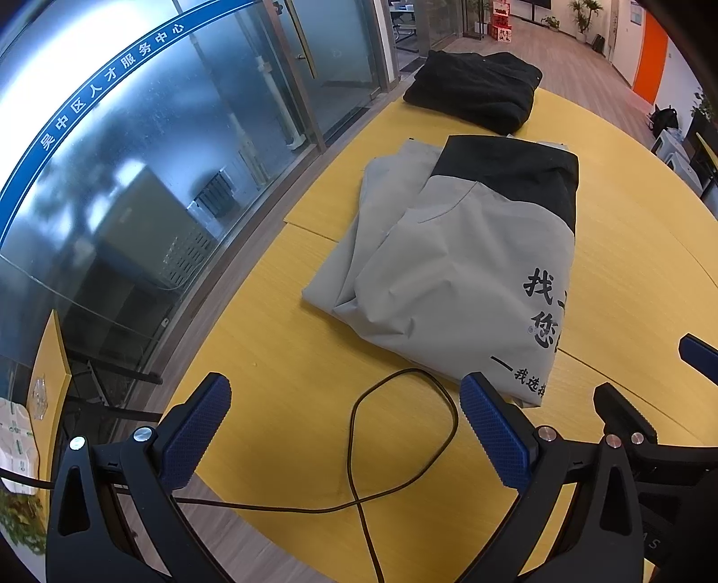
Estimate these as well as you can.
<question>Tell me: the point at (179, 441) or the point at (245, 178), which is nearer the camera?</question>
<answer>point at (179, 441)</answer>
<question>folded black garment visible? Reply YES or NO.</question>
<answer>YES</answer>
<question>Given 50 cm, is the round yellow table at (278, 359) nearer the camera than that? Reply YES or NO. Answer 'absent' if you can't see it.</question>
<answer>YES</answer>
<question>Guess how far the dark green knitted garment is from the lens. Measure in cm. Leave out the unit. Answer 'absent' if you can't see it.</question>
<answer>absent</answer>
